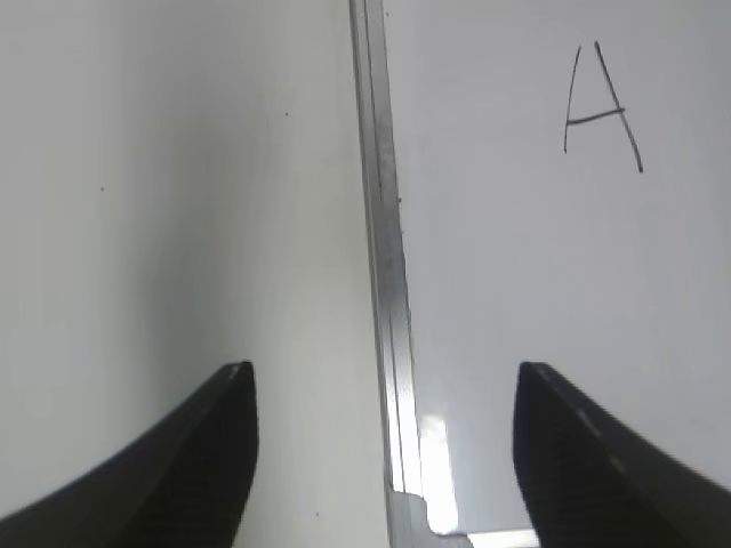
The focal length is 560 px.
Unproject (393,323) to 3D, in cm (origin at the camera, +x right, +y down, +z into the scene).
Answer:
(1.7, 4.1, 33.9)

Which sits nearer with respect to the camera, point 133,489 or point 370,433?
point 133,489

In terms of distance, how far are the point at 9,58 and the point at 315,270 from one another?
0.227 meters

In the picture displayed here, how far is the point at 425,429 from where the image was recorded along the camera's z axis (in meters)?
0.332

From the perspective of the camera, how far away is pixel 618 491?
0.238 ft

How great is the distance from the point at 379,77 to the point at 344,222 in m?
0.095

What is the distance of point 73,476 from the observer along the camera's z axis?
319 mm

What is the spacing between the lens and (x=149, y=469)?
0.257ft

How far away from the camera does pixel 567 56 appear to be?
0.365 meters

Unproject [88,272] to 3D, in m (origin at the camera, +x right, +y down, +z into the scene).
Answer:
(-0.163, 0.010, 0.334)

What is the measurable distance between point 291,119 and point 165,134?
78 mm

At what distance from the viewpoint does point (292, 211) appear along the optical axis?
0.347 m

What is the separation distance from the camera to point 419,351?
13.28 inches

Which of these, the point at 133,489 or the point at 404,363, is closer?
the point at 133,489

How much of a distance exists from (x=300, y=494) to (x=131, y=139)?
235 mm

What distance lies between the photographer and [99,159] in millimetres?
342

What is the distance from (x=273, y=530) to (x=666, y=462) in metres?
0.291

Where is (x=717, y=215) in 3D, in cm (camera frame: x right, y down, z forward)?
(22.4, -2.6, 36.1)

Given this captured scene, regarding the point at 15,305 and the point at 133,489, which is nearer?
the point at 133,489

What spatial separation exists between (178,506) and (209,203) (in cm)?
28.2

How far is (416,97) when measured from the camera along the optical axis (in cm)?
35.5
